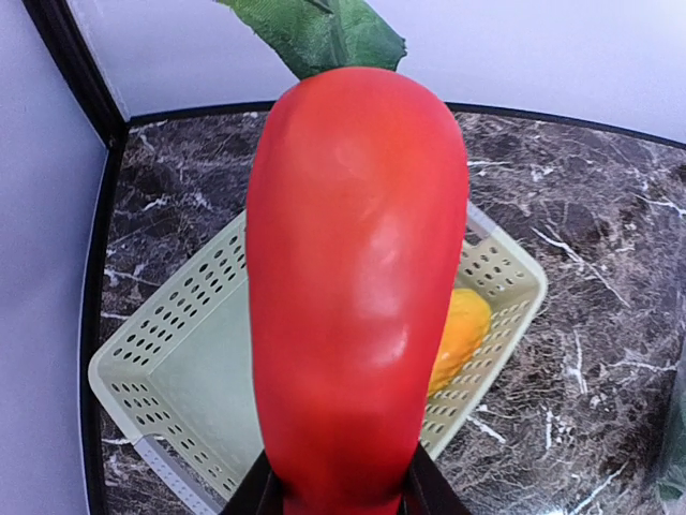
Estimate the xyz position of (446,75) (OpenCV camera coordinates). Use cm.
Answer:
(14.0, -22.8, 40.6)

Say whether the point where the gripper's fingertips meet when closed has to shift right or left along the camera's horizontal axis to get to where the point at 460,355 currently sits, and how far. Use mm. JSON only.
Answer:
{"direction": "right", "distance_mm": 93}

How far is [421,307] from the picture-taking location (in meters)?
0.060

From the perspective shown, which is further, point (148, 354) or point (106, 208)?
point (106, 208)

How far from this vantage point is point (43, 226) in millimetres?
278

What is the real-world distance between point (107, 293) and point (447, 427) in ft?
1.042

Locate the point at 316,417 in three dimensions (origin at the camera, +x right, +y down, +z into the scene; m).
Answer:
(-0.003, 0.028, 0.062)

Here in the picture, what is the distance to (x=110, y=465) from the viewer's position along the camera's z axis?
252 millimetres

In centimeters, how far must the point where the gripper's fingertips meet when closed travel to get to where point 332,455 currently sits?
3.3

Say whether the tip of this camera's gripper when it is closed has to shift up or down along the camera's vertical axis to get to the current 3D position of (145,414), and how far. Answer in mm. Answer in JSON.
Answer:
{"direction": "down", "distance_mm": 57}

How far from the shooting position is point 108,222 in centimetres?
33.6

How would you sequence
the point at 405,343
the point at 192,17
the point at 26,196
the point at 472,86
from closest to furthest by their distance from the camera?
the point at 405,343
the point at 26,196
the point at 192,17
the point at 472,86

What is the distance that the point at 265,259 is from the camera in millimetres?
61

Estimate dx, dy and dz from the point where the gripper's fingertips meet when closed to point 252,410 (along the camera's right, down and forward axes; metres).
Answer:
(-0.070, 0.071, 0.189)

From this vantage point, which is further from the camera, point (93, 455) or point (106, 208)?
point (106, 208)

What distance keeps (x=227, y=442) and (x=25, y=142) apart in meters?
0.327

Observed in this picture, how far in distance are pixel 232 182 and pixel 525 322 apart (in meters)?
0.300

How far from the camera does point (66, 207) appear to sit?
32.2 centimetres

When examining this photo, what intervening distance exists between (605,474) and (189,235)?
1.664ft

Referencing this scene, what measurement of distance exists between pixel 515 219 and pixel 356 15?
36.2 centimetres

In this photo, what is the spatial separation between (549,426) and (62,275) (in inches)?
20.16

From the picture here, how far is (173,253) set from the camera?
0.329 meters

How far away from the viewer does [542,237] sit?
0.370 metres

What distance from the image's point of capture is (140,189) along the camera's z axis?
35.2 cm

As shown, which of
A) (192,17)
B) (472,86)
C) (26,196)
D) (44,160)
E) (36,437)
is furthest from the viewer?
(472,86)

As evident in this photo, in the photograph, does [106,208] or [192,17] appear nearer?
[192,17]

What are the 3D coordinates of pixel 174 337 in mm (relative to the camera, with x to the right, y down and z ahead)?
(-134, 65, 284)
